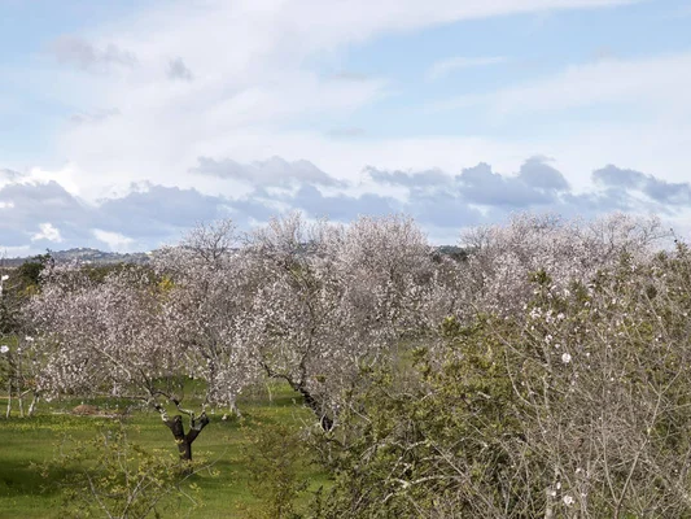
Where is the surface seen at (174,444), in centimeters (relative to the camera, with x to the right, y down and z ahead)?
(-797, 861, 3468)

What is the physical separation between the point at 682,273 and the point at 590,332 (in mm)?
7177

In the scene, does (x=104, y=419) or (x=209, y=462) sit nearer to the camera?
(x=209, y=462)

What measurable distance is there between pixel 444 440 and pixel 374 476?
49.6 inches

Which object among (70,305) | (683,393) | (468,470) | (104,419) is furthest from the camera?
(70,305)

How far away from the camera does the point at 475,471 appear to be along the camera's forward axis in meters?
9.93

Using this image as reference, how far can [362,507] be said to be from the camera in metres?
11.5

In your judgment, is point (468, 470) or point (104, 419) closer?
point (468, 470)

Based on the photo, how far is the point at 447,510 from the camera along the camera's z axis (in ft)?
34.1

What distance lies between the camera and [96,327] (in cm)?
4847

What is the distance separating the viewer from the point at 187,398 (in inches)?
1887

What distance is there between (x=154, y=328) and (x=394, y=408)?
3250 cm

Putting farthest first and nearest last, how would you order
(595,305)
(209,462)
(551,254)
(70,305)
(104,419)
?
(551,254), (70,305), (104,419), (209,462), (595,305)

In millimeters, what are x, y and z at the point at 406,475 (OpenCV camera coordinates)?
(986, 3491, 11979)

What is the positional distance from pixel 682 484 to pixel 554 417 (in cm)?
169

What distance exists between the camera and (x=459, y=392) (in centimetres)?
1244

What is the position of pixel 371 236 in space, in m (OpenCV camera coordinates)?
(2.53, -2.21, 72.35)

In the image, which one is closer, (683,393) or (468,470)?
(468,470)

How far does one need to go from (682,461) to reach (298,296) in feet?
107

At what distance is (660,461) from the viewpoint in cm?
1189

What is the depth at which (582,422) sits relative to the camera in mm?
12255

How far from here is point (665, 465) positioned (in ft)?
37.6

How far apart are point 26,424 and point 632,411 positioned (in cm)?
3385
